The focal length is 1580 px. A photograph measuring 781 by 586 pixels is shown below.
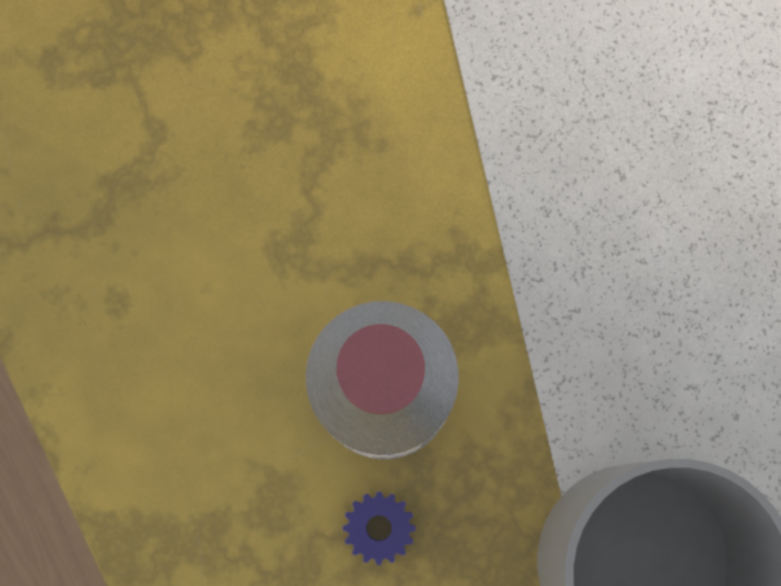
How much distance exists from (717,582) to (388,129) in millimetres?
236

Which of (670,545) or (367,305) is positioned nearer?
(367,305)

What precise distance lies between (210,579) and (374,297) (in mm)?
137

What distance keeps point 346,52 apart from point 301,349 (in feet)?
0.430

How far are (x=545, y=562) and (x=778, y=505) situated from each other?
11.0cm

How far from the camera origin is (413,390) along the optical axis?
1.745ft

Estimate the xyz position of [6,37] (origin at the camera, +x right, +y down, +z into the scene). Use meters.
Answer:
(-0.167, -0.111, 0.690)

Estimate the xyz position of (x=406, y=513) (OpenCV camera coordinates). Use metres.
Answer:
(0.006, 0.090, 0.646)

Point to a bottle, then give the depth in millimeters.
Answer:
[381, 379], 532 millimeters

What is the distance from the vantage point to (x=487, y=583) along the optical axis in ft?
2.165

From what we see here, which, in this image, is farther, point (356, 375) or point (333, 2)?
point (333, 2)

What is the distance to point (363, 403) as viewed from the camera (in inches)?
20.92

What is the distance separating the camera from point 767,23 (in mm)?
688

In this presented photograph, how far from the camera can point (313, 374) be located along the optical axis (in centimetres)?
56.9

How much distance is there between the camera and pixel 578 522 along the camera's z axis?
552 mm

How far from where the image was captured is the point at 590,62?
68.6 cm

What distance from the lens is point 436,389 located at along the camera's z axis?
0.560 metres

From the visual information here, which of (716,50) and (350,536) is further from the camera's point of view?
(716,50)
